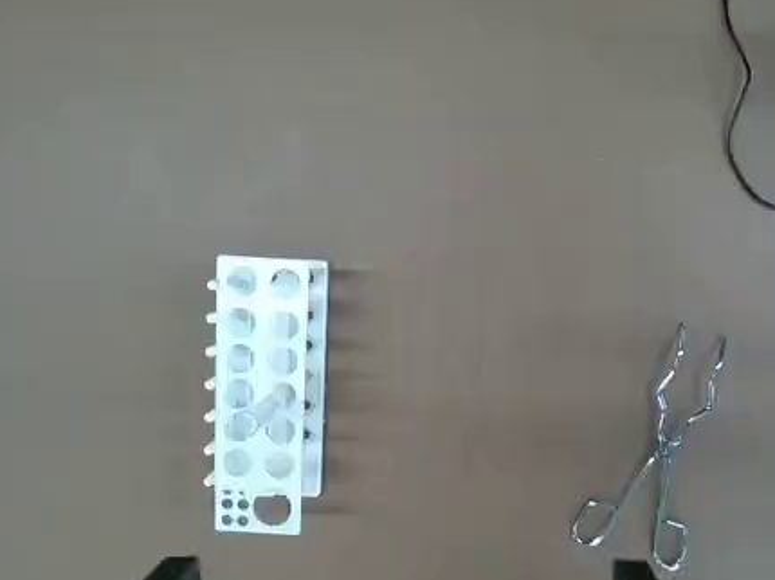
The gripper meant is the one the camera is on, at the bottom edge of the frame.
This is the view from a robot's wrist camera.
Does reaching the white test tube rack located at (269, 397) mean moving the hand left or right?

left

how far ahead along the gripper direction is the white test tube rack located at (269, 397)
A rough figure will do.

Still 39 centimetres.

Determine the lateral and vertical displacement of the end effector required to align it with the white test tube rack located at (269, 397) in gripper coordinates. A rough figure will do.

Move the gripper 14 centimetres left and 4 centimetres down.

